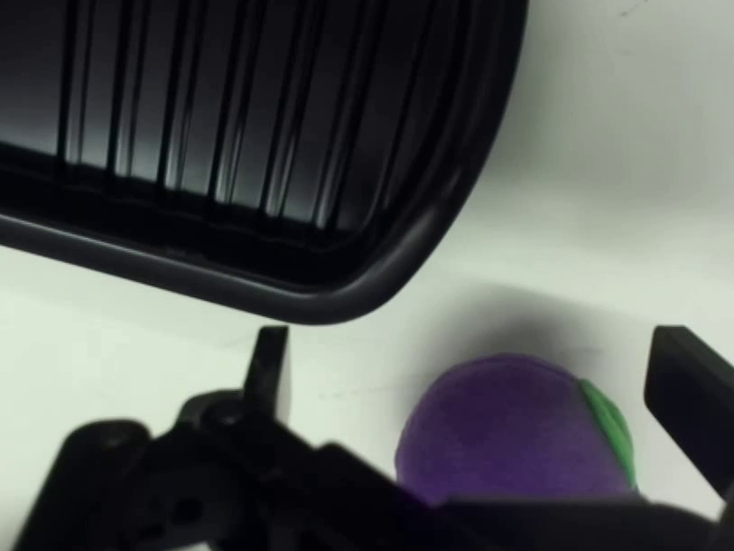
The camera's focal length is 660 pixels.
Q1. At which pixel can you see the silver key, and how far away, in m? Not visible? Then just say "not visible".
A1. not visible

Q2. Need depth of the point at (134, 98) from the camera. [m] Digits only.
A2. 0.204

